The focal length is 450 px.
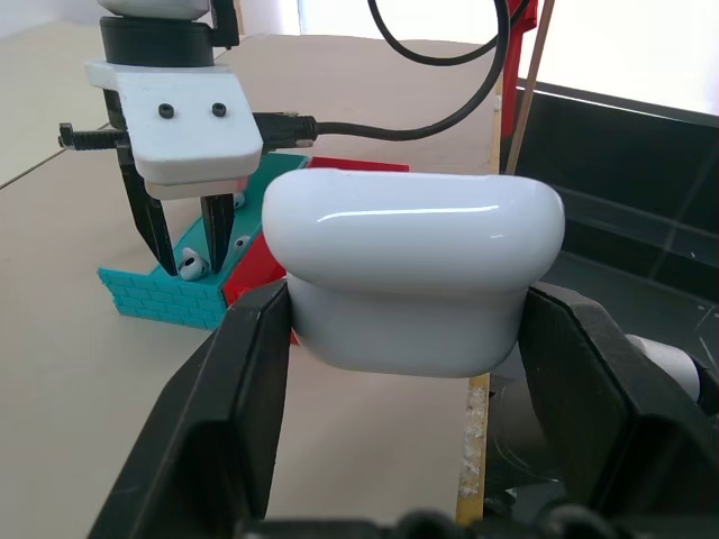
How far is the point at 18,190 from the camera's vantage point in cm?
35.4

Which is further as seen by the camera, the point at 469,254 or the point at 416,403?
the point at 416,403

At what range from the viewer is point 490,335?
0.09 metres

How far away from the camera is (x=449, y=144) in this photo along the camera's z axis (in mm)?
407

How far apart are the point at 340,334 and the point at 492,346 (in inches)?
1.24

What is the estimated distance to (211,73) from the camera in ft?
0.60

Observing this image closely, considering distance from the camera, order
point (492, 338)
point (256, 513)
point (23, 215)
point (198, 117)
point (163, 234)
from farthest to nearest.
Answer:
1. point (23, 215)
2. point (163, 234)
3. point (198, 117)
4. point (492, 338)
5. point (256, 513)

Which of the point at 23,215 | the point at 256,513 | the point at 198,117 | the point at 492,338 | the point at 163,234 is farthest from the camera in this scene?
the point at 23,215

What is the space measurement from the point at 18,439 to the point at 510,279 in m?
0.22

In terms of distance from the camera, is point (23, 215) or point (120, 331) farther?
point (23, 215)

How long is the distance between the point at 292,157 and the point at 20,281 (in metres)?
0.19

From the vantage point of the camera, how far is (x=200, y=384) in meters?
0.07

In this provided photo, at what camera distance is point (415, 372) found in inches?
3.82

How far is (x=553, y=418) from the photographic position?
0.08 meters

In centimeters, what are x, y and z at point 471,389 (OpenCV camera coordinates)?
(5.4, 5.7, 21.1)

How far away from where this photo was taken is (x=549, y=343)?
8.2 centimetres

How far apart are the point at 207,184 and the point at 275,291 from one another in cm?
9.6

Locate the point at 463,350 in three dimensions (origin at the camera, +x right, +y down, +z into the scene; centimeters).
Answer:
(2.2, 1.7, 9.2)

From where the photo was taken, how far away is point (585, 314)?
7.6 centimetres

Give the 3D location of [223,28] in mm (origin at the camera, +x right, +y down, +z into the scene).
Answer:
(-65, -117, 211)

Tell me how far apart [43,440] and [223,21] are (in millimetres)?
209

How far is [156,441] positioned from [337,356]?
4.3 centimetres

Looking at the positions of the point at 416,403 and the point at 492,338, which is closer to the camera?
the point at 492,338
